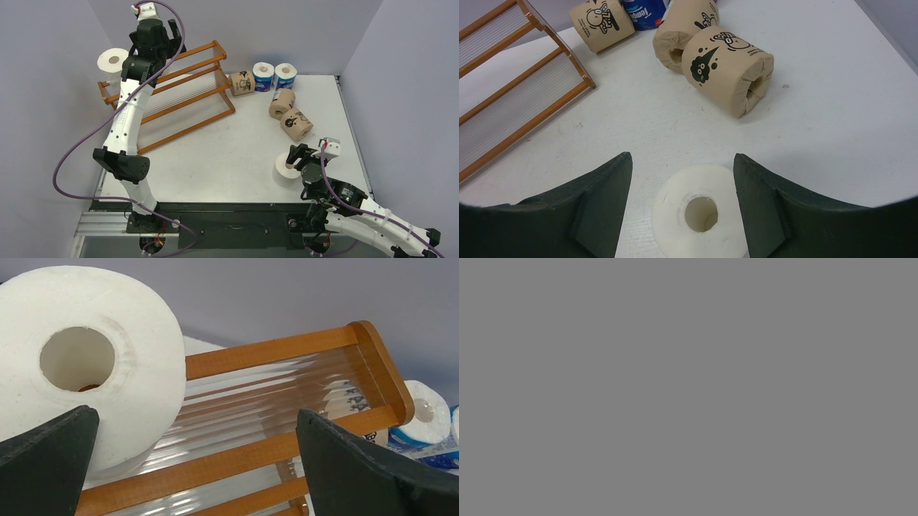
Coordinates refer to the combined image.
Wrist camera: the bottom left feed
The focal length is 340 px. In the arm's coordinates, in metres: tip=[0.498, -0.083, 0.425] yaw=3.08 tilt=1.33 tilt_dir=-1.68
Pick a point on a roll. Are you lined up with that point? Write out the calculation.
Roll: pixel (68, 372)
Where the gripper would land if lowered straight down: (165, 464)
Error right in the picture ≈ -0.064 m
Error up in the picture ≈ 0.032 m
Picture right, in the arm's axes = (cos(yaw), sin(yaw)) = (cos(3.08), sin(3.08)) = (-0.998, 0.062)
Picture up, in the arm's axes = (-sin(yaw), cos(yaw)) = (-0.062, -0.998)
Move = error right × picture right + error up × picture up = -0.064 × (-0.998, 0.062) + 0.032 × (-0.062, -0.998) = (0.062, -0.036) m
Target = tip + move = (0.498, -0.083) + (0.062, -0.036) = (0.560, -0.119) m
Length of the move = √(0.062² + (-0.036)²) = 0.072 m
Lined up (within 0.02 m)? 0.072 ≥ 0.02, so no
